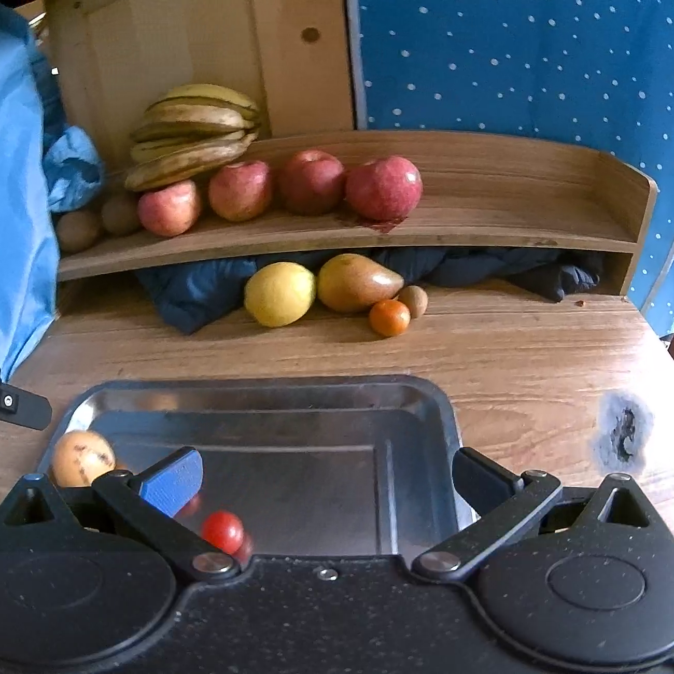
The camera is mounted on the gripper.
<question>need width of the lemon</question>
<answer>Roughly 6.1 cm</answer>
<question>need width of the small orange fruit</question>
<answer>Roughly 3.4 cm</answer>
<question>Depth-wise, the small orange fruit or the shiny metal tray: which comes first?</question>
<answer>The shiny metal tray</answer>
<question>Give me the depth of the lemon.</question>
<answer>Roughly 31.1 cm</answer>
